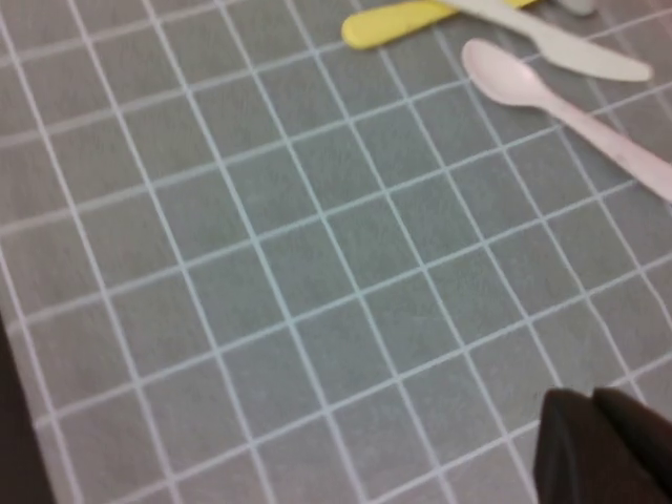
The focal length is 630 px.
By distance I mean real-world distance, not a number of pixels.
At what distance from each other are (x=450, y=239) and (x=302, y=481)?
0.541 feet

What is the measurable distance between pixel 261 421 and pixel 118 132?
18.9 centimetres

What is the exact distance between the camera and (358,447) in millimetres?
355

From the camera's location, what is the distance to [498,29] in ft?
1.435

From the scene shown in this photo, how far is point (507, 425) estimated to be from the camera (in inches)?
14.31

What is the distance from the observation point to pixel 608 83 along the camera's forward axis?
435 mm

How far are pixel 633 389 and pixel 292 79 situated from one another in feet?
0.924

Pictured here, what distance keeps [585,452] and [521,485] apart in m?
0.290

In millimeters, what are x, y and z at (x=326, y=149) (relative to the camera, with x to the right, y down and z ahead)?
(-5, -72, 396)

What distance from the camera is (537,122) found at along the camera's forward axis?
418 millimetres

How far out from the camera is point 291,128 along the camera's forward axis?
39.6 centimetres

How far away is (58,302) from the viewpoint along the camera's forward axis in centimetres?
35.2

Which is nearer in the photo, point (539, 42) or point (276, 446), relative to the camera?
point (276, 446)

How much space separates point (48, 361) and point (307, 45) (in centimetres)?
24.6

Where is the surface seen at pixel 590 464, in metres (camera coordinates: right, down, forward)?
(0.035, 0.027, 0.088)

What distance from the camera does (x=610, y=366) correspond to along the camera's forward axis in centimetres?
38.2

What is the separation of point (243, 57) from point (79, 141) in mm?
112

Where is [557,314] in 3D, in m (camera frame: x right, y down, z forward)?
(0.134, 0.029, 0.386)

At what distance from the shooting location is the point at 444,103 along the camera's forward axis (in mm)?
415
